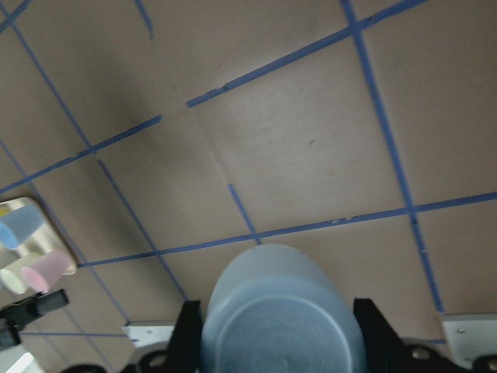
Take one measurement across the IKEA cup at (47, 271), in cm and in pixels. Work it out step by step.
Actual size ≈ 6.5 cm
Edge pixels: (40, 258), (54, 283)
Size in pixels = √((54 − 40)² + (283 − 258)²) = 29 px
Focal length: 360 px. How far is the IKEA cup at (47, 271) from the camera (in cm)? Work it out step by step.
Depth = focal length × actual size / size in pixels = 360 × 6.5 / 29 = 80.7 cm
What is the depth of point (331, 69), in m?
0.418
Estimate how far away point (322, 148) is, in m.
0.474
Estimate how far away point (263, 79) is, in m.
0.456
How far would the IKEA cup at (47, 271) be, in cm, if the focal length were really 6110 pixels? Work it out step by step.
Depth = focal length × actual size / size in pixels = 6110 × 6.5 / 29 = 1369.5 cm
